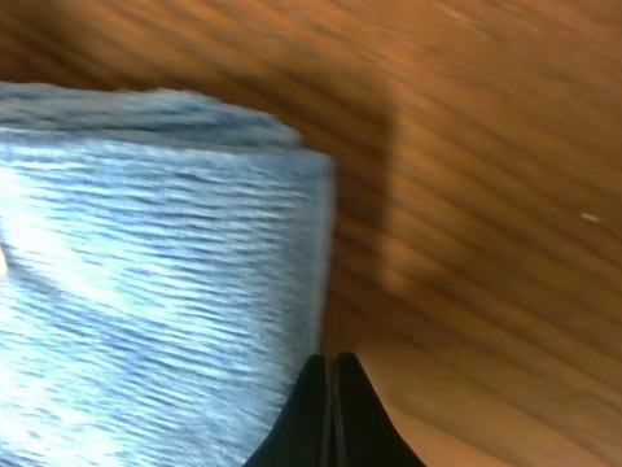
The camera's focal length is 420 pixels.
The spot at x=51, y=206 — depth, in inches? Approximately 4.1 inches.
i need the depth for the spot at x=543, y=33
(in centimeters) 9.0 centimeters or so.
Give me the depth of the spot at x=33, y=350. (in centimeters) The depth is 11.6 centimeters.
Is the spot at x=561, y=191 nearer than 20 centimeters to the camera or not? Yes.
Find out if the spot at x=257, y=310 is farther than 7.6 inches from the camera No.
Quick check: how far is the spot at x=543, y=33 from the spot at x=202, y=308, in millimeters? Looks like 102 millimeters.
